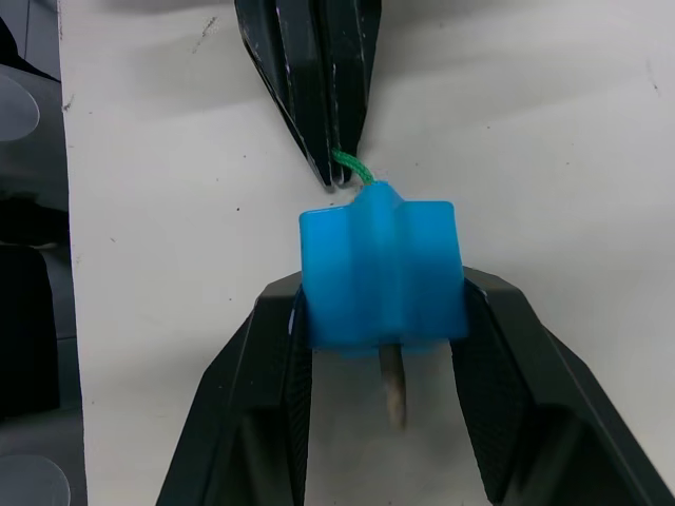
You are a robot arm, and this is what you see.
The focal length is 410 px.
(1) quick q: the point at (92,419) farther from cam than the point at (493,380)? Return a boolean.
Solution: true
(2) what depth is the blue block at (380,277) at
Solution: Roughly 7.2 cm.
(3) Is the point at (134,480) located more distant from the camera compared to the point at (109,112)? Return a boolean.
Solution: false
(4) How much farther away does the point at (384,89) sit than the point at (280,50)?
Solution: The point at (384,89) sits 2.4 cm further back.
(5) From where this photo was taken, how far away is the point at (366,277)?
Solution: Estimated at 7.5 cm.
(6) In three-dimensional space, how far apart are the point at (109,112) and the blue block at (380,277)?
Solution: The distance is about 9.5 cm.
